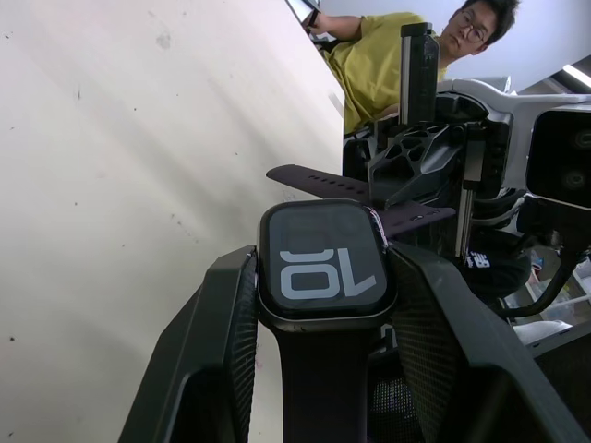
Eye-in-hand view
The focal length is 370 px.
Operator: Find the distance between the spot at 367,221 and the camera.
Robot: 10.1 cm
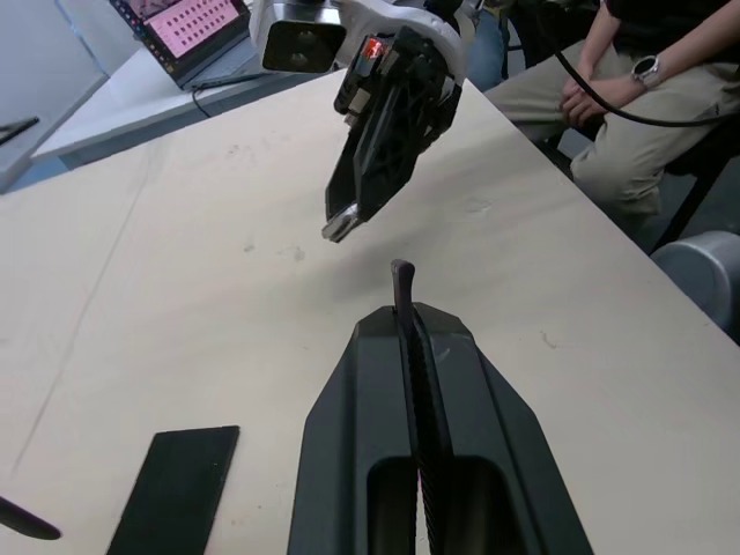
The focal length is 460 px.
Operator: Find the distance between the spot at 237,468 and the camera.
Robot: 23.2 cm
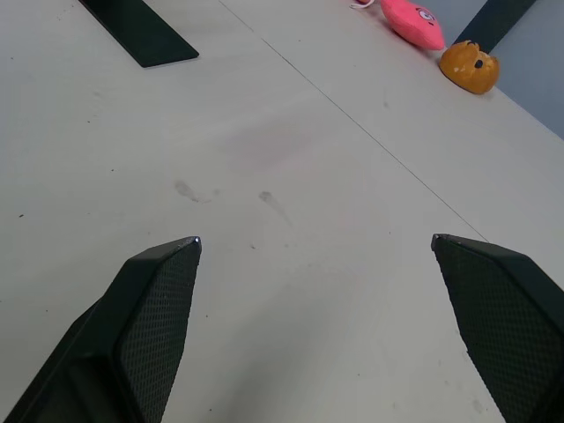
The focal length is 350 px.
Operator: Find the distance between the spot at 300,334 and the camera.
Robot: 17.3 cm
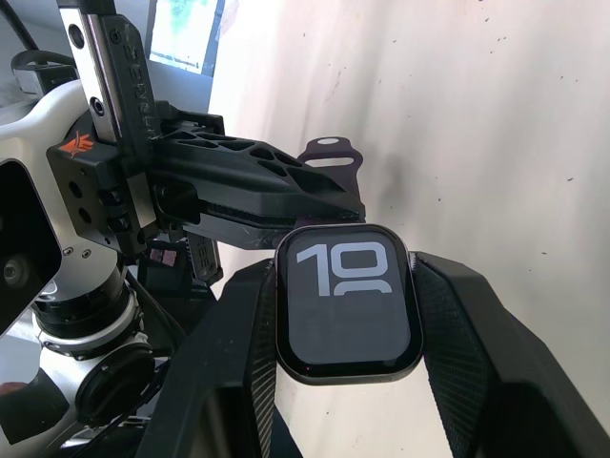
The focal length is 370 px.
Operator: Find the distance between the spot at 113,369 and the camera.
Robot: 27.6 cm
